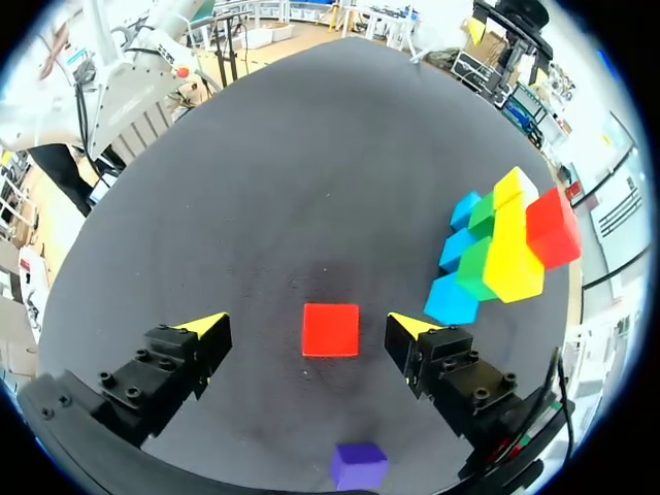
(1) Pixel <359, 61> is it farther from camera than pixel <378, 185>?
Solution: Yes.
(2) From the camera's point of view, is pixel <350, 253> more than 0.24 meters away?
Solution: No.
(3) Pixel <307, 91> vs pixel <483, 297>: is the first one nearer the camera?
Solution: No.
(4) How much is the distance from pixel <483, 297> to pixel <307, 91>? I need it in m. Roughly is fine. Digits only.
Solution: 0.29
(5) Tell me the distance from the viewpoint to pixel <376, 85>. I need it in m. Roughly is fine. Digits only.
Solution: 0.26
(6) quick q: pixel <419, 288> under 0.19 meters from the cam?
Solution: Yes.
(7) So how far is pixel <419, 288> from pixel <350, 253>? I need it in m. Roughly is fine. Digits only.
Solution: 0.06
